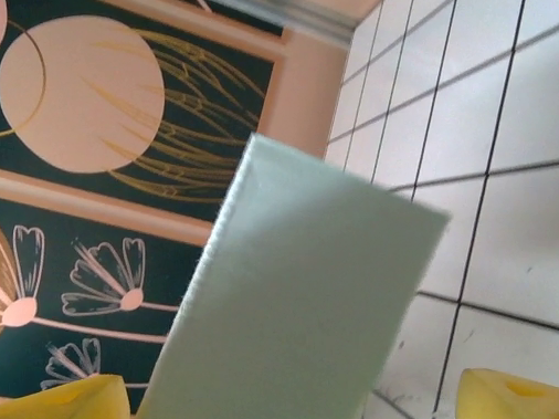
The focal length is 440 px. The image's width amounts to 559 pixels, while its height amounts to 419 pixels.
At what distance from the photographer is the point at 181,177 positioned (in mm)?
749

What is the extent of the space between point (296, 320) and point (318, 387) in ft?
0.050

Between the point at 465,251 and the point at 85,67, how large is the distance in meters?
0.654

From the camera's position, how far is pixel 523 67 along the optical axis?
12.92 inches

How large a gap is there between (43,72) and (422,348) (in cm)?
69.1

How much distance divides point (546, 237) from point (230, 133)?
0.584 metres

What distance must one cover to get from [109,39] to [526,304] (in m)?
0.719

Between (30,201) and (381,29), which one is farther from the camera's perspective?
(30,201)

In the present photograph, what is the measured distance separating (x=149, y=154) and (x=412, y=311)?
525mm

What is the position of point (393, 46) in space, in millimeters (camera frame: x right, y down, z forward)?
(147, -209, 572)

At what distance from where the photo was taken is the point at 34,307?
0.685 metres

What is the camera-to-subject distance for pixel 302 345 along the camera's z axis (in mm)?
87

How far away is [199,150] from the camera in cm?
75.8

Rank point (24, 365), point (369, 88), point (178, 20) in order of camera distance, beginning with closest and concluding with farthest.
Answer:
point (369, 88)
point (24, 365)
point (178, 20)

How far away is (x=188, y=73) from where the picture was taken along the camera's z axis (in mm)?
759

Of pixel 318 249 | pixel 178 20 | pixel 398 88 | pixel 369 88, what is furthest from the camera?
pixel 178 20

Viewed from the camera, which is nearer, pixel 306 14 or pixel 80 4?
pixel 80 4

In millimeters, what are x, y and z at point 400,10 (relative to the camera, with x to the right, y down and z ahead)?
(158, -259, 580)

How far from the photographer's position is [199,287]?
3.30 inches

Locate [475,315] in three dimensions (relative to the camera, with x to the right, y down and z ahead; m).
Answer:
(0.139, 0.075, 0.304)

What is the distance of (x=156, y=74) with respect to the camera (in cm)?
74.6

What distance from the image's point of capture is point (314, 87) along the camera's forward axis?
0.810 metres

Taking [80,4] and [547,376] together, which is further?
[80,4]
